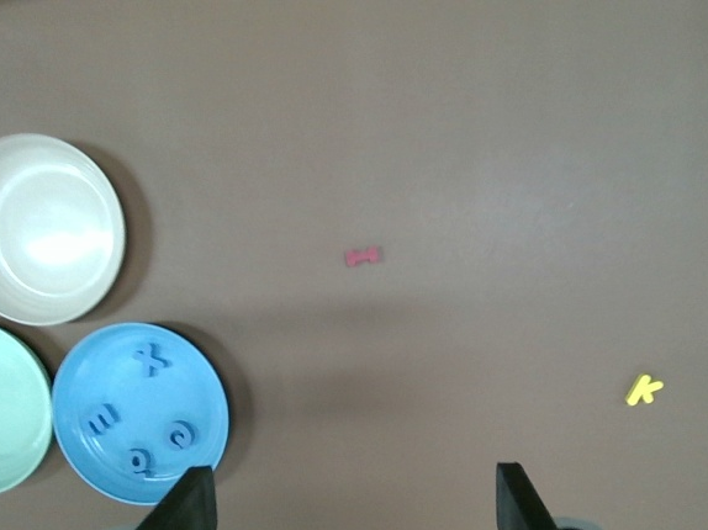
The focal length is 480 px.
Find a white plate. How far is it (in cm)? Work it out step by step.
Pixel: (58, 231)
Edges: (57, 139), (57, 323)
Span in the image = 323 - 139 = 184 px
True span ≈ 19.2 cm
Distance = focal length · true span / span in the image = 480 · 19.2 / 184 = 50.1 cm
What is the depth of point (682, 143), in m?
0.446
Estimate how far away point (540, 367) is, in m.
0.477
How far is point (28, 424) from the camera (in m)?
0.538
